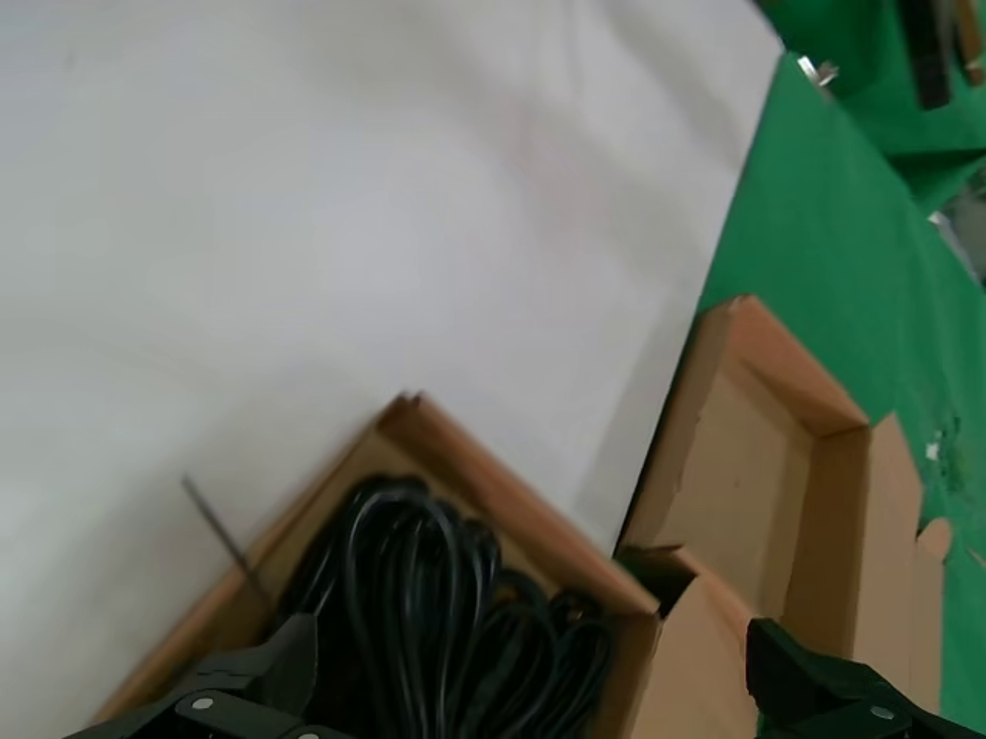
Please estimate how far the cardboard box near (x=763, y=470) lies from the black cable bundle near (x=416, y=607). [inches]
14.0 in
